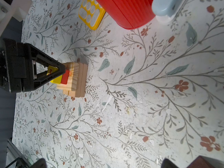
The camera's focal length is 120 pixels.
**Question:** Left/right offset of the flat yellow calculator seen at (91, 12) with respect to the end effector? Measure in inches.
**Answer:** Best guess: 1.0 inches to the left.

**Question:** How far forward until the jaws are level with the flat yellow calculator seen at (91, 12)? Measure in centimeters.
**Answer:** It's 26.0 centimeters.

